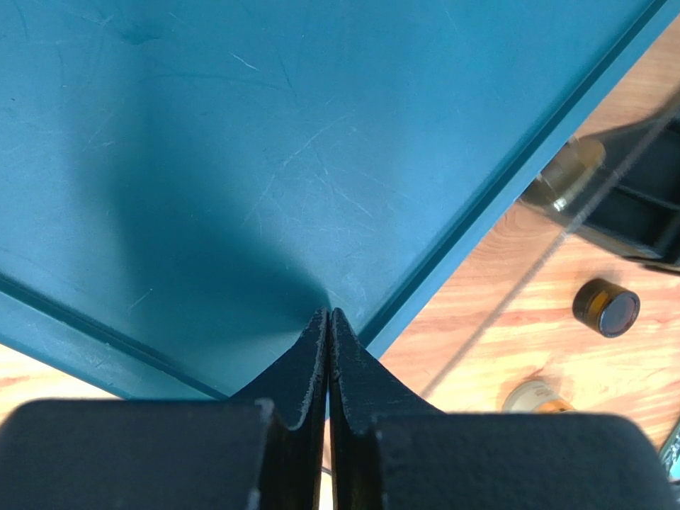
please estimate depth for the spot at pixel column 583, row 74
0.154 metres
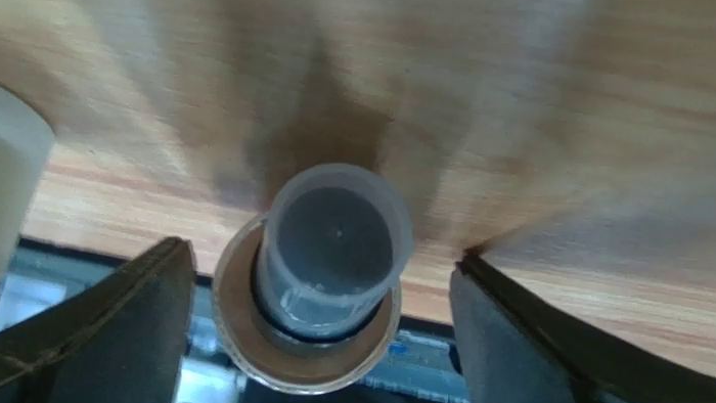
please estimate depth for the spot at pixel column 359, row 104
0.083 metres
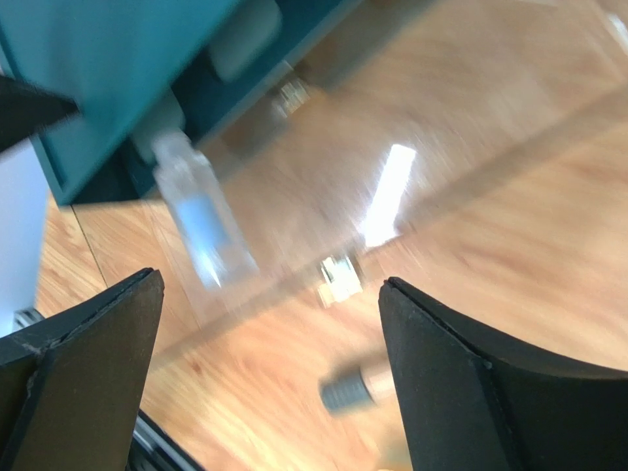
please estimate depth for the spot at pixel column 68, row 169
0.293 metres
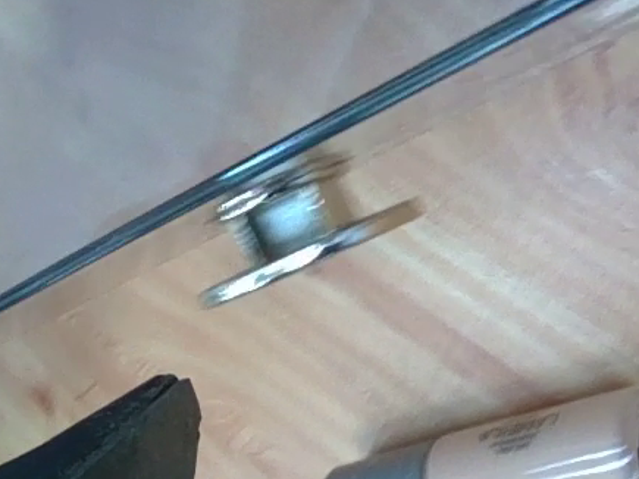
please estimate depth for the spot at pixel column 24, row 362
0.437 metres
